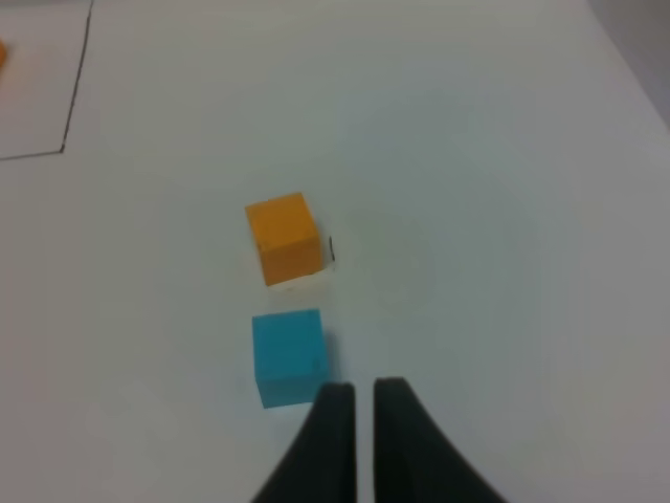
Counting only the direction the gripper points, the orange cube at column 283, row 224 is ahead of the jaw tips by 11.1 inches.
The lateral offset of the blue block at column 291, row 371 from the gripper fingertips is 0.8 inches to the left.
The blue block at column 291, row 371 has a depth from the camera of 13.6 inches.
The orange cube at column 283, row 224 is positioned to the gripper's left.
